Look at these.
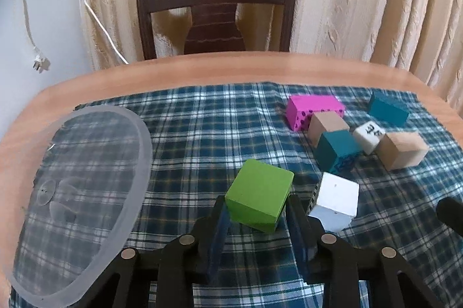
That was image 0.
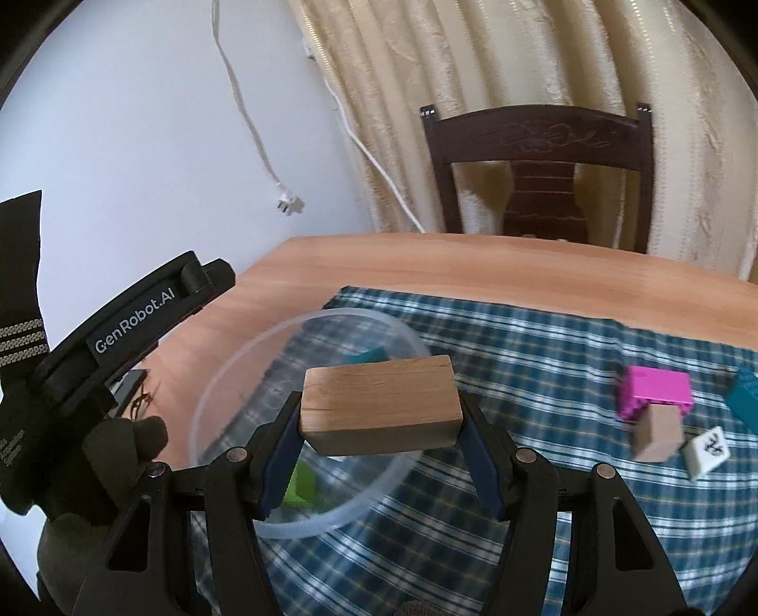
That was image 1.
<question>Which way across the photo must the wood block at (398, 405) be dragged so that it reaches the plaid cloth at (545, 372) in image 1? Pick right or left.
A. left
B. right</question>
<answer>B</answer>
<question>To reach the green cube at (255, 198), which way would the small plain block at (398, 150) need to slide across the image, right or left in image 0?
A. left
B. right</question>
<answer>A</answer>
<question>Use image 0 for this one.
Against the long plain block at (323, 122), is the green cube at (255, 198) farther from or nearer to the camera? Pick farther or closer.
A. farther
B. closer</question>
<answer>B</answer>
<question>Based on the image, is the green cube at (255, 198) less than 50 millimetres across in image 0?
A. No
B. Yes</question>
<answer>B</answer>
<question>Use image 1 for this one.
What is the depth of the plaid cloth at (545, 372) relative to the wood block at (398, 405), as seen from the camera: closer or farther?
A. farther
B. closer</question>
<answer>A</answer>
